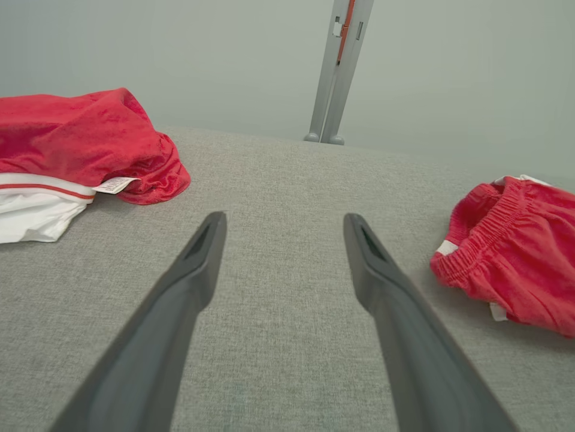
What's the additional depth of pixel (x=563, y=139) compared with pixel (x=507, y=41), in inches? Answer: 6.7 in
So how far is pixel (x=520, y=302) from pixel (x=411, y=345), in inches? Answer: 7.5 in
depth of pixel (x=450, y=262)
(in inches) Answer: 8.5 in
Given pixel (x=334, y=393) and pixel (x=411, y=345), return the one farther from the camera. Answer: Pixel (x=334, y=393)
i need the depth for pixel (x=520, y=302)
(in inches) Answer: 7.8 in
Give me the depth of pixel (x=459, y=197). (in inches) Answer: 14.0 in
